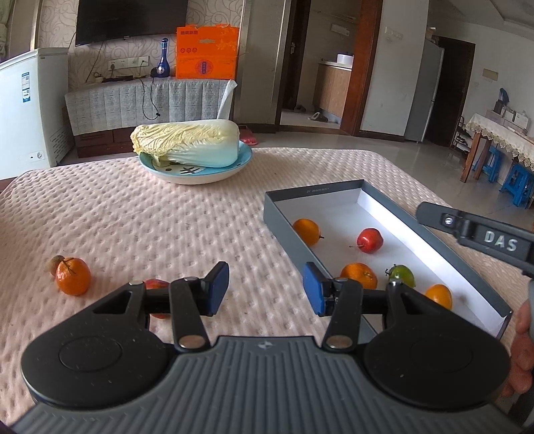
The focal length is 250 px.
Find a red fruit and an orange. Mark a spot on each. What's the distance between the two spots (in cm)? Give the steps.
Red fruit: pixel (369, 240), depth ≈ 27.4 cm
Orange: pixel (358, 271), depth ≈ 21.9 cm
Offset across the image ≈ 4.1 cm
Depth offset = 27.4 - 21.9 = 5.5 cm
Total distance = √(offset across the image² + depth offset²) = √(4.1² + 5.5²) = 6.9 cm
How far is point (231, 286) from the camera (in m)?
0.234
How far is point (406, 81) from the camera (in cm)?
239.3
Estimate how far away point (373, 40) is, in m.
1.975
